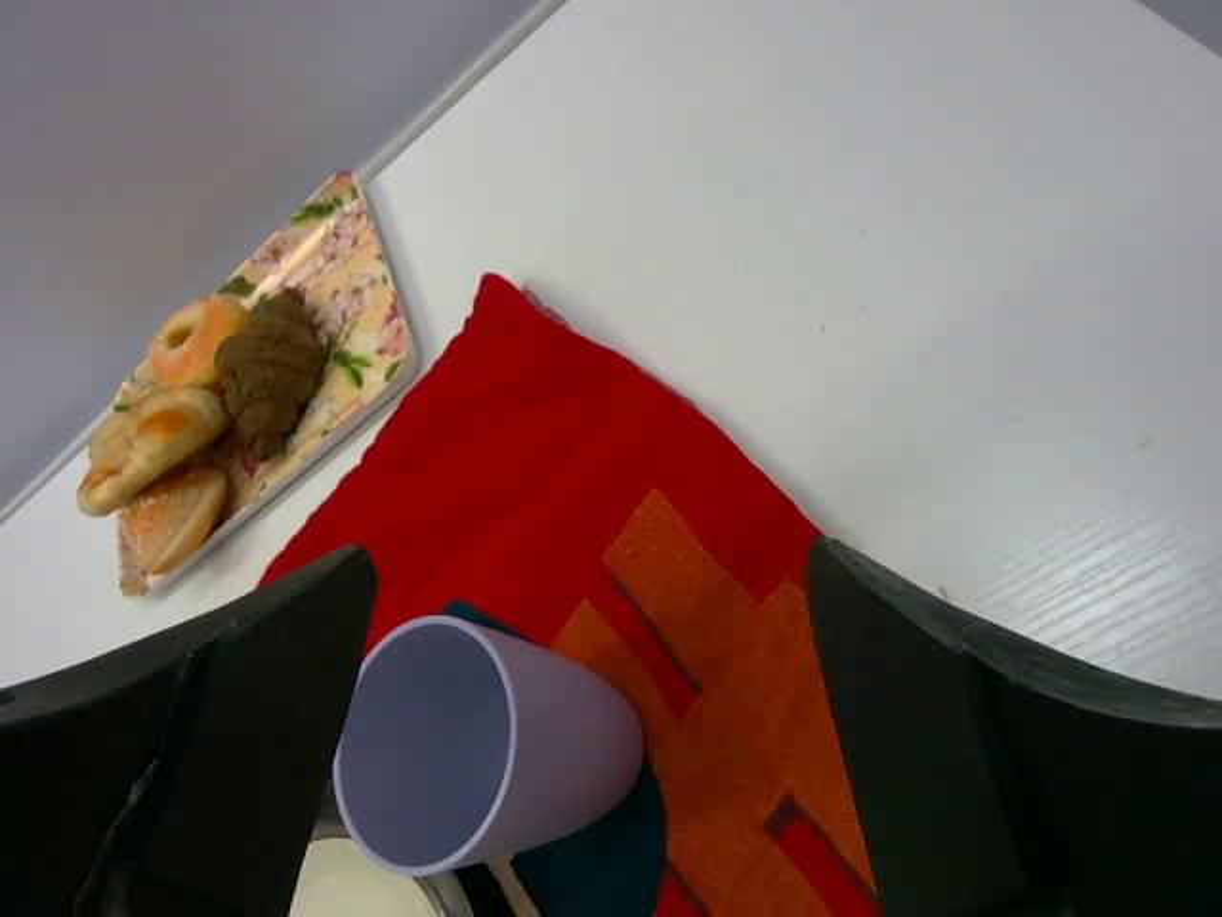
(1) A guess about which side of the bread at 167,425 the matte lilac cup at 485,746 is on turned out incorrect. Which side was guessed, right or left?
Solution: Left
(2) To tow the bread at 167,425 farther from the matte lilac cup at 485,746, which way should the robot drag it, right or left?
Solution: Left
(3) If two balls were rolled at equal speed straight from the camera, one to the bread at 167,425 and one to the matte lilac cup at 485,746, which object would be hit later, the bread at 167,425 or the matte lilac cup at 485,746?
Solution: The bread
